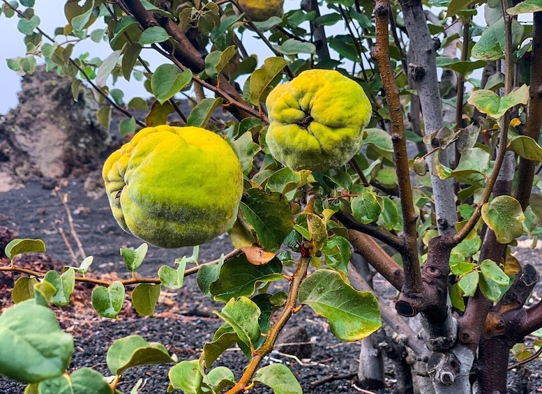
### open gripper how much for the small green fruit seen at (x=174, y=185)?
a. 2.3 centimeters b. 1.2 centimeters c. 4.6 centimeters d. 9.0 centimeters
d.

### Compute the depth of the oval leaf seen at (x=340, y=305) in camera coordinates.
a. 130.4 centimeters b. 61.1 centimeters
b.

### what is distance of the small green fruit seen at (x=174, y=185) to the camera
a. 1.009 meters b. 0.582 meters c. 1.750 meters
b.

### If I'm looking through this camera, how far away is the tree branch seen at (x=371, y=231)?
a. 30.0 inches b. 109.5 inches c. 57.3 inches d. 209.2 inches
a.

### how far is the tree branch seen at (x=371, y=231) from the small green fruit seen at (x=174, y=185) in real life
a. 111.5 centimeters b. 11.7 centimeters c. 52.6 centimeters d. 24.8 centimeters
d.

